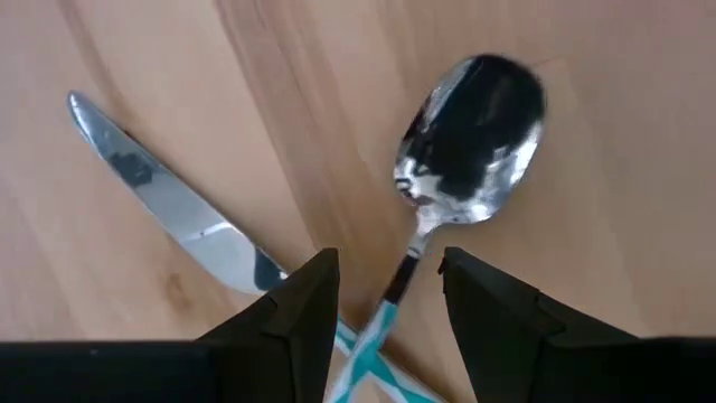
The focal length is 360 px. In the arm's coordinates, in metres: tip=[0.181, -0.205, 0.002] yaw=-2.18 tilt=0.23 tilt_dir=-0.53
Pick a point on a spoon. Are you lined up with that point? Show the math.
Spoon: at (476, 141)
Going straight down, the gripper lands at: (393, 264)
Gap right in the picture ~ 0.021 m
Gap up in the picture ~ 0.037 m
Picture right, in the arm's axes = (cos(yaw), sin(yaw)) = (cos(-2.18), sin(-2.18)) = (-0.572, -0.820)
Picture up, in the arm's axes = (-sin(yaw), cos(yaw)) = (0.820, -0.572)
Move = gap right * picture right + gap up * picture up = 0.021 * (-0.572, -0.820) + 0.037 * (0.820, -0.572) = (0.018, -0.038) m
Target = tip + move = (0.181, -0.205) + (0.018, -0.038) = (0.199, -0.243) m
Distance to move = sqrt(0.018**2 + (-0.038)**2) = 0.042 m
Lined up (within 0.02 m)? 0.042 >= 0.02, so no
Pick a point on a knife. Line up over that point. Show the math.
Knife: at (168, 207)
Going straight down, the gripper lands at: (393, 264)
Gap right in the picture ~ -0.072 m
Gap up in the picture ~ 0.018 m
Picture right, in the arm's axes = (cos(yaw), sin(yaw)) = (cos(-2.18), sin(-2.18)) = (-0.572, -0.820)
Picture up, in the arm's axes = (-sin(yaw), cos(yaw)) = (0.820, -0.572)
Move = gap right * picture right + gap up * picture up = -0.072 * (-0.572, -0.820) + 0.018 * (0.820, -0.572) = (0.056, 0.049) m
Target = tip + move = (0.181, -0.205) + (0.056, 0.049) = (0.237, -0.156) m
Distance to move = sqrt(0.056**2 + 0.049**2) = 0.074 m
Lined up before the move (within 0.02 m)? 0.074 >= 0.02, so no
